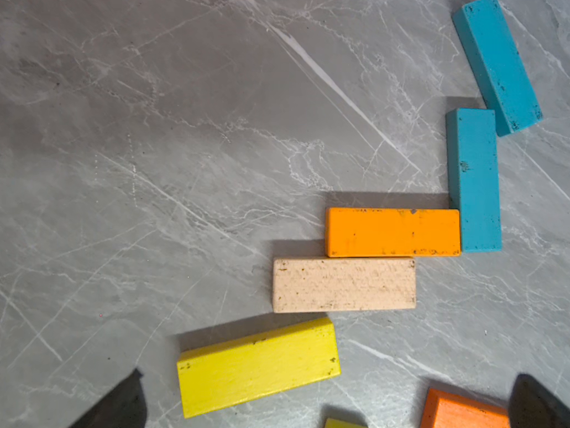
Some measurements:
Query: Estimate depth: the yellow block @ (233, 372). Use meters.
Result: The camera is 0.205 meters from the yellow block @ (233, 372).
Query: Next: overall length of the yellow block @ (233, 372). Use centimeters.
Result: It measures roughly 8.7 centimeters.
